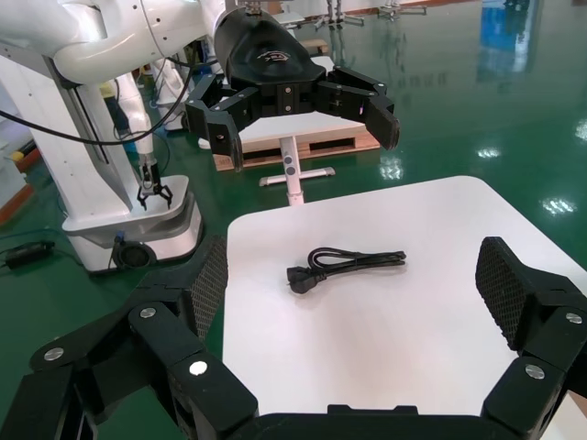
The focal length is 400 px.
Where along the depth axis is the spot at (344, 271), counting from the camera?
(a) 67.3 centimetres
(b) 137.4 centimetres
a
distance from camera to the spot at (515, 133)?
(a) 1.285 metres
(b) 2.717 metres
b
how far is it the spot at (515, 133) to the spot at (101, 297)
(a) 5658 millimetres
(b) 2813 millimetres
b
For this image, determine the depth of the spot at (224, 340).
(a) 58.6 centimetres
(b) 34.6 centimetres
a
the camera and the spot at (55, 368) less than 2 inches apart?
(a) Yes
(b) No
b
